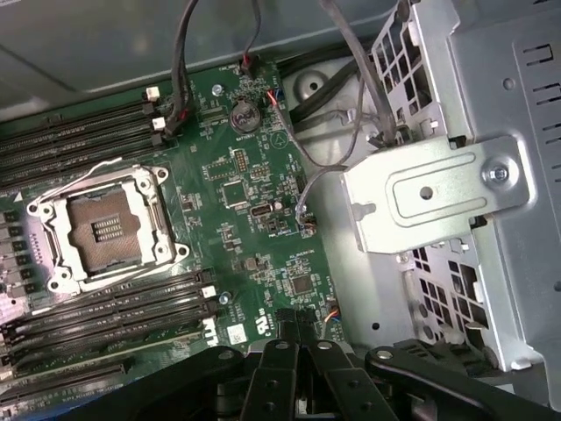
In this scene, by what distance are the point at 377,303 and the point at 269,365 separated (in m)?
0.188

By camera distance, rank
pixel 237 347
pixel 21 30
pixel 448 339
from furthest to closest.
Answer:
pixel 237 347, pixel 448 339, pixel 21 30

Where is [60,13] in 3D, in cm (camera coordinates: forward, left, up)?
(15.6, 10.0, 9.2)

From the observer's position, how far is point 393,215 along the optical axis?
0.163 meters

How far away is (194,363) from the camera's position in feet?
0.310

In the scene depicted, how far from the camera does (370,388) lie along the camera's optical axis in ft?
0.266

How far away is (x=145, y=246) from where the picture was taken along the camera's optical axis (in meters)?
0.238

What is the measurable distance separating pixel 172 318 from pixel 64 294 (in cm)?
7.9

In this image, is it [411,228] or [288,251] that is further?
[288,251]

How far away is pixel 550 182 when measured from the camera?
168mm

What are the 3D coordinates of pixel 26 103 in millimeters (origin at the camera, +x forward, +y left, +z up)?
(231, 171, 76)

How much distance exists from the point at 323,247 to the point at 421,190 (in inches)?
3.78

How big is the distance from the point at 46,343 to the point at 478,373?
0.905ft

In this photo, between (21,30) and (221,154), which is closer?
(21,30)

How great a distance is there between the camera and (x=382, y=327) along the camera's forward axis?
0.262m

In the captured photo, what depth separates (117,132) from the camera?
23.9 cm

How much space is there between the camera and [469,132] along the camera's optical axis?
168 mm

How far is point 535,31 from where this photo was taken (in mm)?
166

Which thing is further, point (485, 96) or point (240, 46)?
point (240, 46)

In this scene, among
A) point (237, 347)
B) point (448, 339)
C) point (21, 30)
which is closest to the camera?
point (21, 30)

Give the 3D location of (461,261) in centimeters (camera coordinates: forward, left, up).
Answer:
(18.5, -9.8, -2.5)

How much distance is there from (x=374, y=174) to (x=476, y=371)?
0.119 metres

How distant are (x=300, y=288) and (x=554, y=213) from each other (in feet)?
0.501
